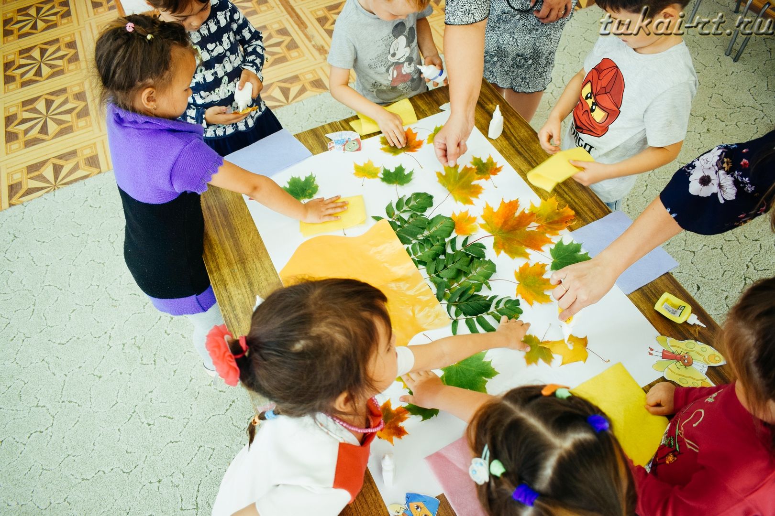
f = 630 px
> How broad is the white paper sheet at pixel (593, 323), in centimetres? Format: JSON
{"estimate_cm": 77.1}
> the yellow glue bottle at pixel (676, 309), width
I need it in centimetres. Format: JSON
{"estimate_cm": 4.2}
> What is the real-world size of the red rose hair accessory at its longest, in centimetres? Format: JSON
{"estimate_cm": 9.7}
